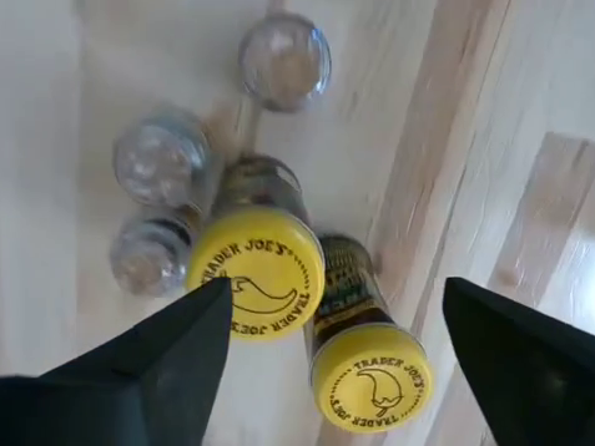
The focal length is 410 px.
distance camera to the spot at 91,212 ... 238 millimetres
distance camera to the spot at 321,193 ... 244 millimetres
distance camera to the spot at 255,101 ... 223 millimetres
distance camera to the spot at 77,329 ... 263 millimetres
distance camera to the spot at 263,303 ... 143 millimetres
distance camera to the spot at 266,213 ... 142 millimetres
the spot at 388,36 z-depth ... 217 millimetres
